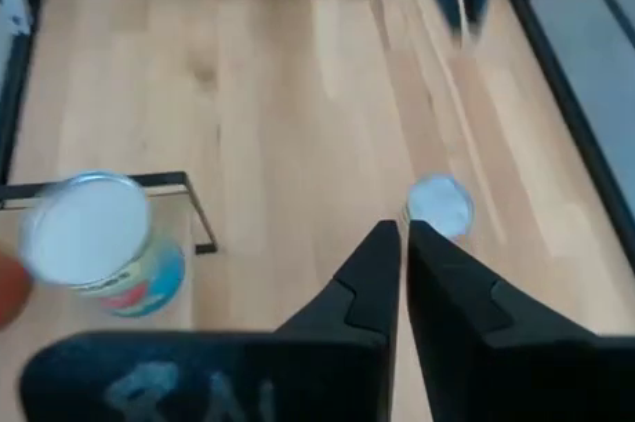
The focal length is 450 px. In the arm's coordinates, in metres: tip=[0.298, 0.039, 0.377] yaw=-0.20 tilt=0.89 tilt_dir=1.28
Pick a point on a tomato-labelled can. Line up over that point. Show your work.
Tomato-labelled can: at (95, 250)
Going straight down, the gripper lands at: (323, 390)
Gap right in the image: about -0.140 m
Gap up in the image: about 0.050 m
Image right, in the arm's axes = (cos(yaw), sin(yaw)) = (cos(-0.20), sin(-0.20)) = (0.980, -0.199)
Image up, in the arm's axes = (-sin(yaw), cos(yaw)) = (0.199, 0.980)
Move = gap right * image right + gap up * image up = -0.140 * (0.980, -0.199) + 0.050 * (0.199, 0.980) = (-0.127, 0.077) m
Target = tip + move = (0.298, 0.039) + (-0.127, 0.077) = (0.171, 0.116) m
Length of the move = sqrt((-0.127)^2 + 0.077^2) = 0.149 m
Lined up to begin with (within 0.02 m)? 0.149 >= 0.02, so no
